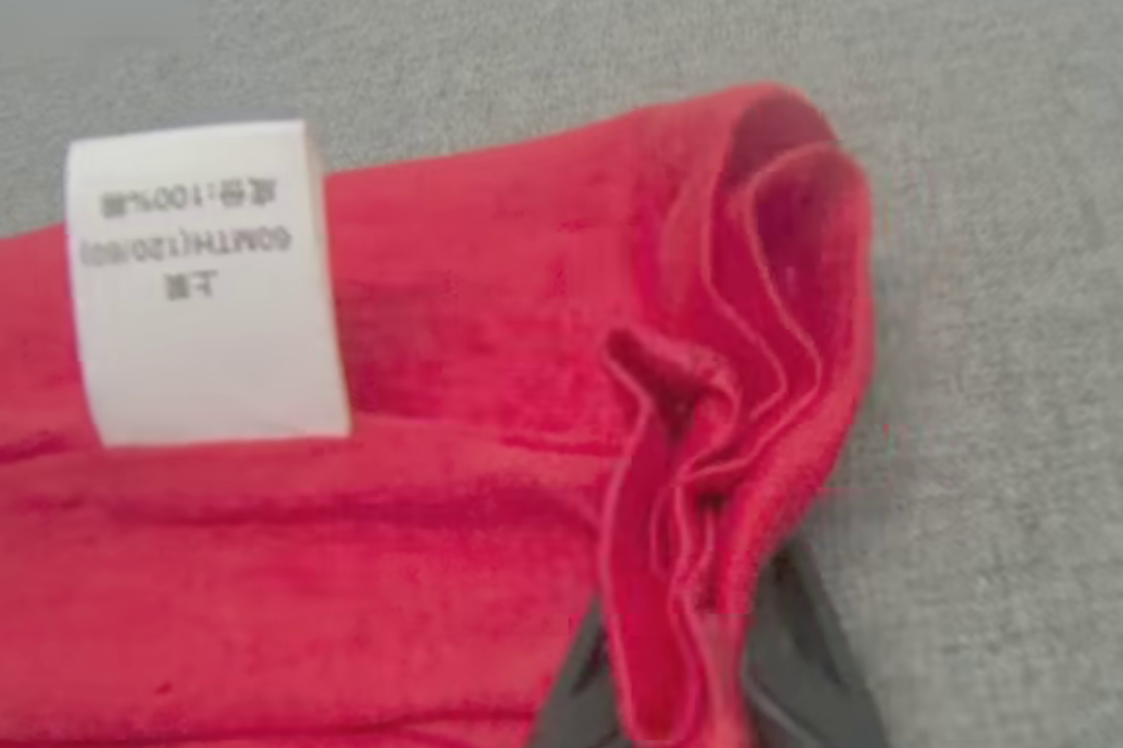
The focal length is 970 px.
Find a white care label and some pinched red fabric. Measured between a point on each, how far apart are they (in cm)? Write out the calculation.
White care label: pixel (206, 283), depth ≈ 10.0 cm
Pinched red fabric: pixel (695, 616), depth ≈ 8.2 cm
Gap in the image plane ≈ 5.9 cm
Depth gap = 10.0 - 8.2 = 1.8 cm
Total distance = √(gap in the image plane² + depth gap²) = √(5.9² + 1.8²) = 6.2 cm
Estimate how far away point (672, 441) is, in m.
0.095
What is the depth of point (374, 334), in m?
0.115
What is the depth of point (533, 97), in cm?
15.9
